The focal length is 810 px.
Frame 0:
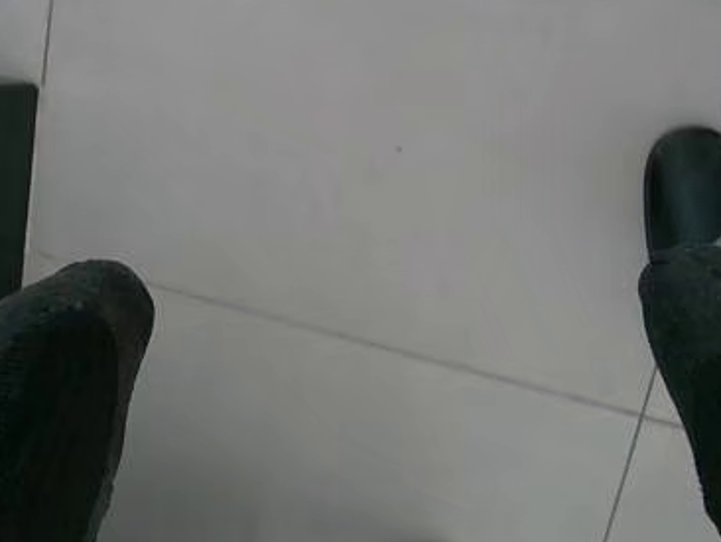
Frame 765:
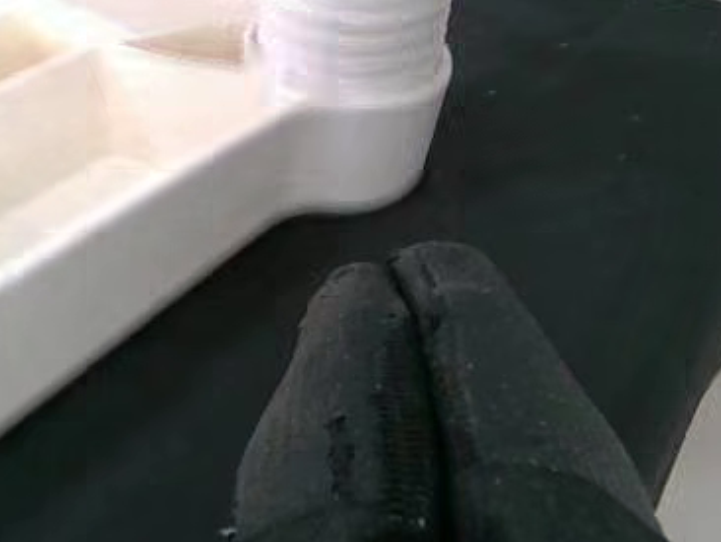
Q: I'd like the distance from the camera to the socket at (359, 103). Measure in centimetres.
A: 22.0
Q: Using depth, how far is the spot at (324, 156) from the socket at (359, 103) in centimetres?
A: 1.9
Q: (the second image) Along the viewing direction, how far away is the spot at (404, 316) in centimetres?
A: 7.8
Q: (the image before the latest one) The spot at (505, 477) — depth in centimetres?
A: 68.9
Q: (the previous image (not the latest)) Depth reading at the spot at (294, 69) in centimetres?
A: 64.8
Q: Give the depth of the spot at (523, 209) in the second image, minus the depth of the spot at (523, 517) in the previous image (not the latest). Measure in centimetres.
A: -42.8
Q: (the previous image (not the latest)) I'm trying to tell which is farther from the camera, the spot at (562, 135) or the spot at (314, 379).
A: spot at (314, 379)
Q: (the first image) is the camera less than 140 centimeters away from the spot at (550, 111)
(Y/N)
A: Y
